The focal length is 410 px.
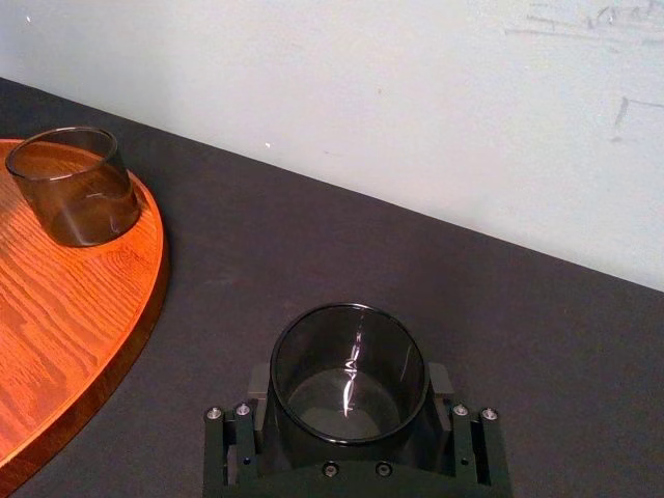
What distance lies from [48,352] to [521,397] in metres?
0.270

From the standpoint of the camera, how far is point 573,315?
0.905 feet

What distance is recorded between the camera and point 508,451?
208 mm

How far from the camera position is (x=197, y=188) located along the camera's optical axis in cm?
36.1

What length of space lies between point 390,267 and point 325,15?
0.189 meters

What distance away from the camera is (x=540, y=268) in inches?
12.17

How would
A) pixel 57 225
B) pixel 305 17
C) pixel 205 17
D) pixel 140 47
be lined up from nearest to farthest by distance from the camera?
pixel 57 225 → pixel 305 17 → pixel 205 17 → pixel 140 47

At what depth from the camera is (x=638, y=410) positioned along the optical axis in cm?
22.8

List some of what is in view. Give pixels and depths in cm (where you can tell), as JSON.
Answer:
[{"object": "glass", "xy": [350, 354]}, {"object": "table", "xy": [310, 250], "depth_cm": 31.0}]

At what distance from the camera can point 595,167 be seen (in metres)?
0.277

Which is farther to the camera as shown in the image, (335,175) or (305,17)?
(335,175)

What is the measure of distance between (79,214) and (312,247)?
0.533ft

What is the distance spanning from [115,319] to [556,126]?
1.020 feet

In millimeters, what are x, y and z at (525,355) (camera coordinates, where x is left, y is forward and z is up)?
(-118, 251, -62)

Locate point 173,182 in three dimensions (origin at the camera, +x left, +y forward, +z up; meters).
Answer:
(0.144, 0.366, 0.066)

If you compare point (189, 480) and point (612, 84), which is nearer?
point (189, 480)

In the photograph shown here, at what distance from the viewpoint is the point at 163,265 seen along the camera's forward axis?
0.274 meters

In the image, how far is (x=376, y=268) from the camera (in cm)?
29.9
